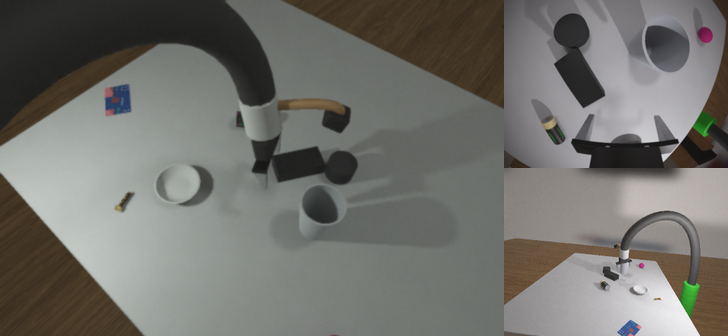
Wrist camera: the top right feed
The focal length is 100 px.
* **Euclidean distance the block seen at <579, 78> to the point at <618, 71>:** 3 inches.
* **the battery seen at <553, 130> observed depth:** 7 inches.
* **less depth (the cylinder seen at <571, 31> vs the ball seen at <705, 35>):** The cylinder.
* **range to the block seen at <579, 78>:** 6 inches.
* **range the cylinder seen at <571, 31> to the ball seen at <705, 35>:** 11 inches.
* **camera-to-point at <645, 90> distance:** 8 inches.
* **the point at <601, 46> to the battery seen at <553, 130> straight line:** 8 inches.
